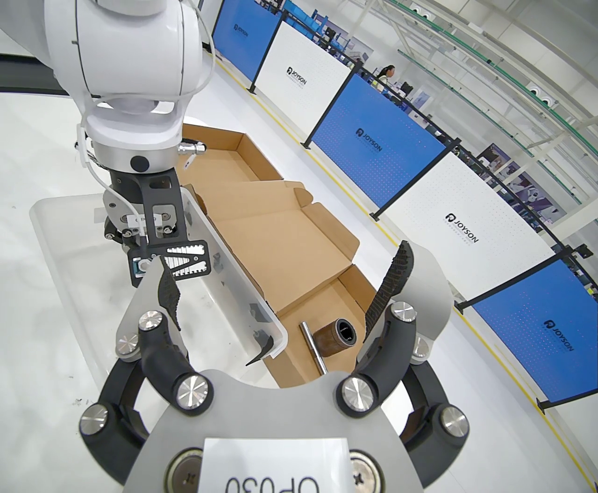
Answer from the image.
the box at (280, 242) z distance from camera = 48.5 centimeters.
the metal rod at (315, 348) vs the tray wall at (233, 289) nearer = The tray wall.
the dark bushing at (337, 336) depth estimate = 38.5 centimeters.
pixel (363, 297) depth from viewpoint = 55.5 centimeters.
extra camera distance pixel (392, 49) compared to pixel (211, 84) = 89.0 centimeters.
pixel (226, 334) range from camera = 36.0 centimeters.
